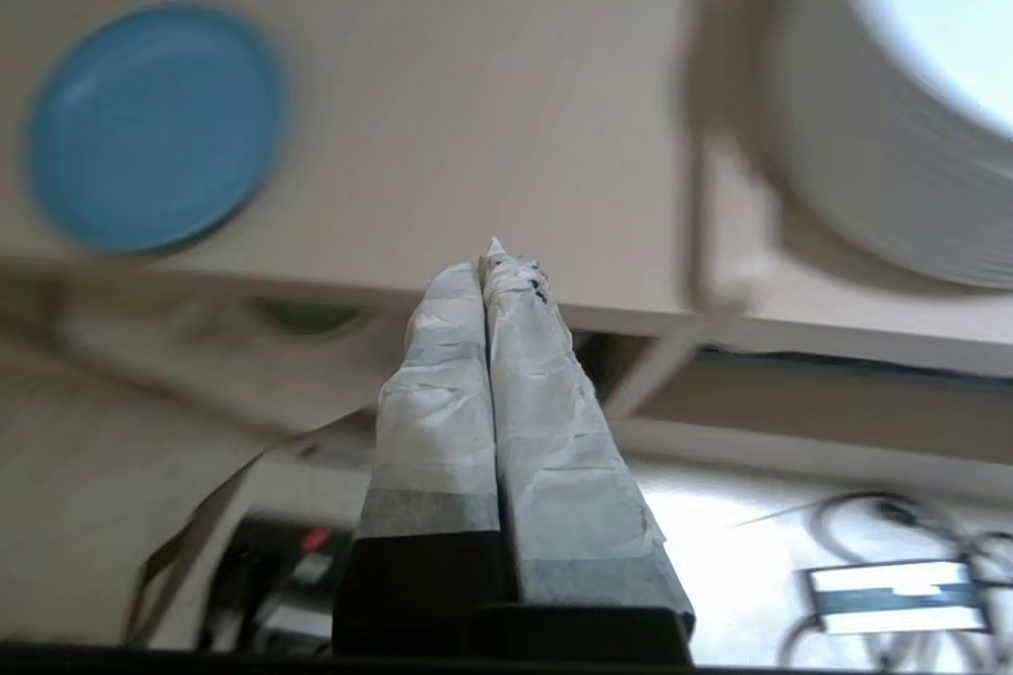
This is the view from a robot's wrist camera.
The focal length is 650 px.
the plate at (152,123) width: 197 millimetres
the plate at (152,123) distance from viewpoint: 469 millimetres
